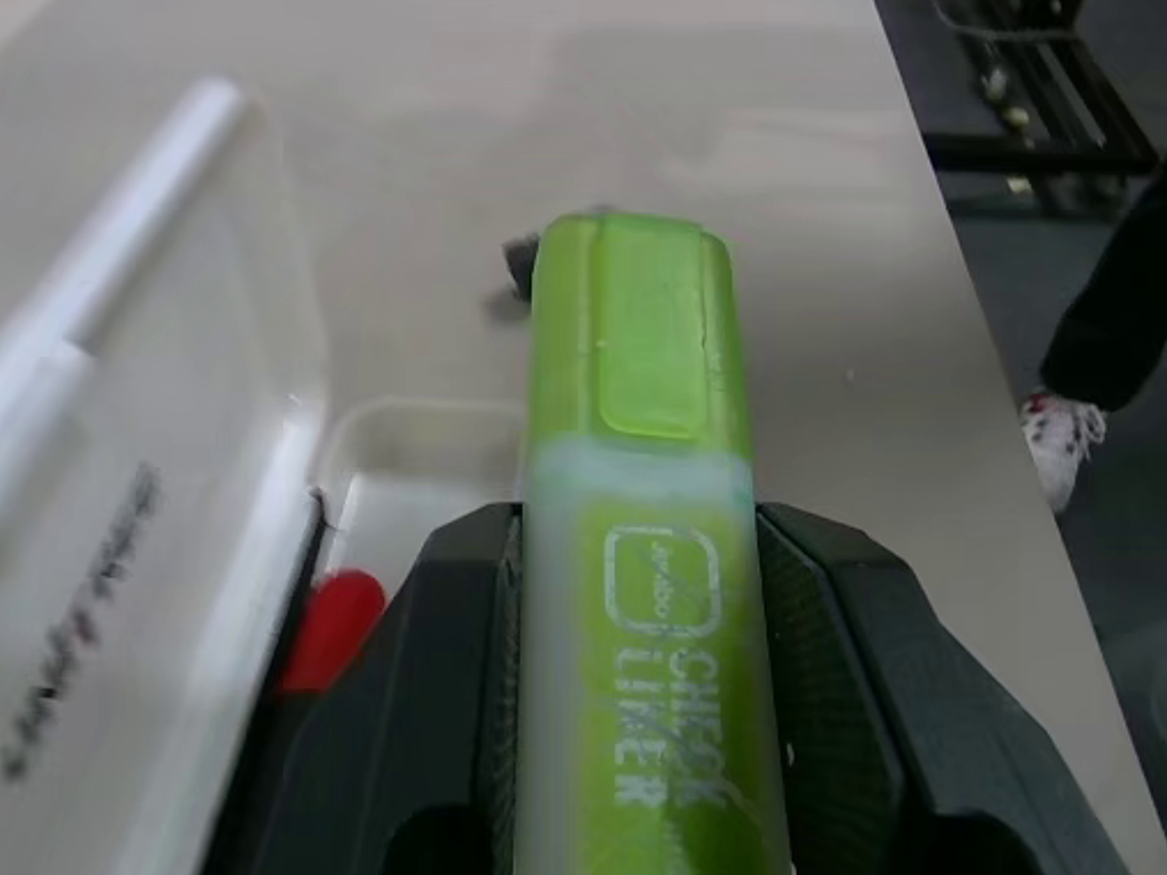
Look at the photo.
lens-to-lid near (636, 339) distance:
4.1 in
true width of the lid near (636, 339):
0.9 in
